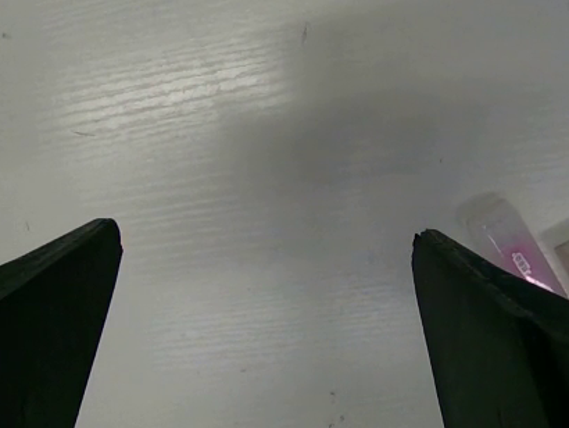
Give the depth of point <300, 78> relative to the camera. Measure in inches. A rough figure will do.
10 inches.
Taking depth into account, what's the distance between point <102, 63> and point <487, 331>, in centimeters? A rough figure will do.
22 centimeters.
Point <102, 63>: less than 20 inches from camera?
Yes.
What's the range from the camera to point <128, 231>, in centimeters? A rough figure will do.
27 centimeters.
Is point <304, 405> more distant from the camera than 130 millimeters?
Yes.
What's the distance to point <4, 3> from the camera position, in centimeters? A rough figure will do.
25 centimeters.
